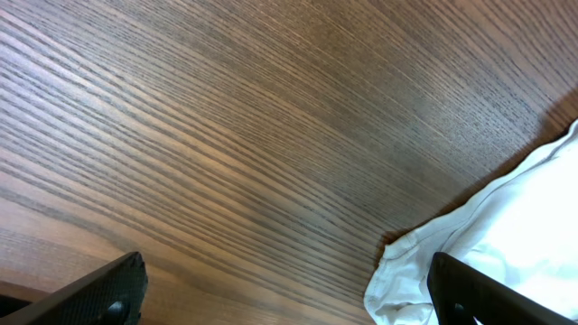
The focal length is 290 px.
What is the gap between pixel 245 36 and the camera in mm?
151

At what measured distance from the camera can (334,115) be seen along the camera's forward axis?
178 millimetres

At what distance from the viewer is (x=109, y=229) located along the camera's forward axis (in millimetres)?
213

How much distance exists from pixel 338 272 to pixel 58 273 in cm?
23.0

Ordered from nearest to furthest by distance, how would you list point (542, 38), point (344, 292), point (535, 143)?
point (542, 38) → point (535, 143) → point (344, 292)

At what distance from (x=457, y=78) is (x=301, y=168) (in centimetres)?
10.8

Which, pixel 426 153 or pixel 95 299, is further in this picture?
pixel 426 153

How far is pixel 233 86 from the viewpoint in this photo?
16.4cm

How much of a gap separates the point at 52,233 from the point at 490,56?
1.022ft

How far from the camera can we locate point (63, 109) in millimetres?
164

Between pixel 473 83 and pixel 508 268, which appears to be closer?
pixel 473 83

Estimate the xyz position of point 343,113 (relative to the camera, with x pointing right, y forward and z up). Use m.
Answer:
(0.033, 0.178, 0.030)

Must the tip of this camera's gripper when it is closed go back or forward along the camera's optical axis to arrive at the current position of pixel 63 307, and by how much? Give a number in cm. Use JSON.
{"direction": "back", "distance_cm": 3.3}

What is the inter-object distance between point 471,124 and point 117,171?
231 millimetres

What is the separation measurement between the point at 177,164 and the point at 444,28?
0.573 feet

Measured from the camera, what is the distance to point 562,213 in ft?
0.732

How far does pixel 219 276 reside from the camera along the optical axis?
0.248m

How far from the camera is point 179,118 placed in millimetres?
172

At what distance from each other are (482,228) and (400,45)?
15.8 centimetres

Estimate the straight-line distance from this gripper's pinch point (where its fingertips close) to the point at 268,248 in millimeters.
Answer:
144

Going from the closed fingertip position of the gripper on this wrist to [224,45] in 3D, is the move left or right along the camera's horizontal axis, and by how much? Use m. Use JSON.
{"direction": "left", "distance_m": 0.033}

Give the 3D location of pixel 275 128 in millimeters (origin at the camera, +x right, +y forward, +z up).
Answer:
(-9, 179, 21)

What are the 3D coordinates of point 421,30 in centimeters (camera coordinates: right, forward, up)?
(7.0, 15.5, 7.1)

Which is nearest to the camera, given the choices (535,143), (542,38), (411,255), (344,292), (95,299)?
(95,299)

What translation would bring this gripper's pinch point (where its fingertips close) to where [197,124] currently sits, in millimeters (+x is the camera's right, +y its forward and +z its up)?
(-54, 79, 57)

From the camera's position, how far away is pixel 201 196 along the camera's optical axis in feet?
0.665

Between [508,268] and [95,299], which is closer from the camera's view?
[95,299]
